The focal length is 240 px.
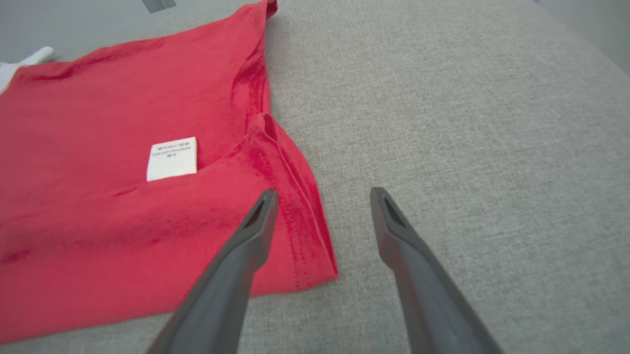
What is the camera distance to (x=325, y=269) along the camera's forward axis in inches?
4.46

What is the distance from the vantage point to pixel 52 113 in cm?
19.5

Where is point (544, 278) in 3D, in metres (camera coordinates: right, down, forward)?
(0.102, 0.045, 0.103)

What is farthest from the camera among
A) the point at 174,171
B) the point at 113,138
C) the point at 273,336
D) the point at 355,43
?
the point at 355,43

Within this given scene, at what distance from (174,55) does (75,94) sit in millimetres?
94

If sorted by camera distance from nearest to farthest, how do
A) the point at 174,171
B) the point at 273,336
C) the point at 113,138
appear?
the point at 273,336 → the point at 174,171 → the point at 113,138

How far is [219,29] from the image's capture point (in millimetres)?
223

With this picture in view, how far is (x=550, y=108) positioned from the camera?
144 mm

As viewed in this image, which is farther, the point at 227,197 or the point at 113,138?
the point at 113,138

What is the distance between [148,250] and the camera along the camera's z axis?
4.89 inches

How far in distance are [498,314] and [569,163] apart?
9.2 cm

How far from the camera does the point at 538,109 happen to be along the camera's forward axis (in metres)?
0.144

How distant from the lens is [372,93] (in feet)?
0.539

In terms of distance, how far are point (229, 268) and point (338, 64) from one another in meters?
0.166

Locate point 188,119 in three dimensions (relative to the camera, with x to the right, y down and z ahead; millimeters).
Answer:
(-90, -40, 171)

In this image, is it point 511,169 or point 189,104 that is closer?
point 511,169

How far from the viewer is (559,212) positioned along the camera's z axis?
11.4cm

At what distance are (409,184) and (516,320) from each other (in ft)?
0.240

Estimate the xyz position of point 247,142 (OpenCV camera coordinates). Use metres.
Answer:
(-0.038, -0.019, 0.138)

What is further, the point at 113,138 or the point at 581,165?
the point at 113,138

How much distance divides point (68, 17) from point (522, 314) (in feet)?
3.129

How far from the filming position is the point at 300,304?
11.3cm

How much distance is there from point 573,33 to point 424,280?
0.859 feet
